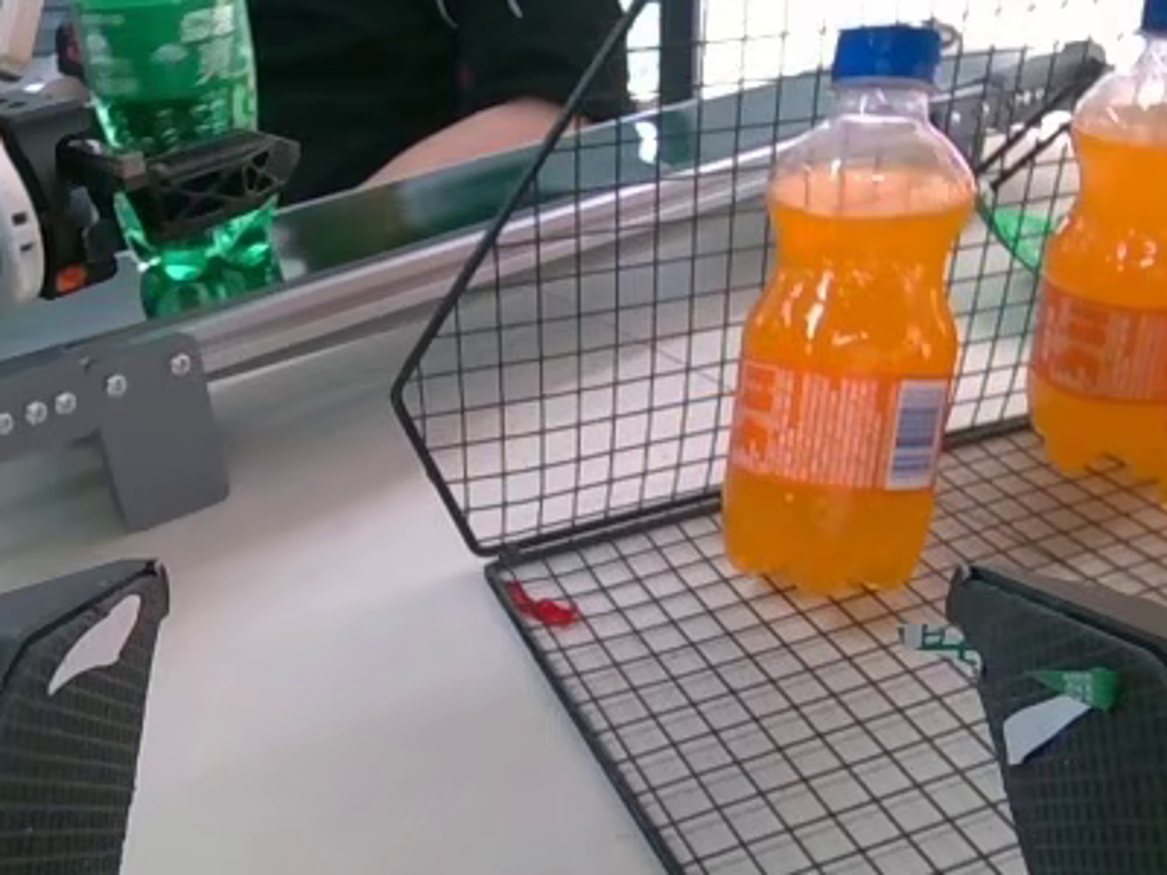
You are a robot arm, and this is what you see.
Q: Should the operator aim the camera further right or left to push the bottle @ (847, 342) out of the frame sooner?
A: left
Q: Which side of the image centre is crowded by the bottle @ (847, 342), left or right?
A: right
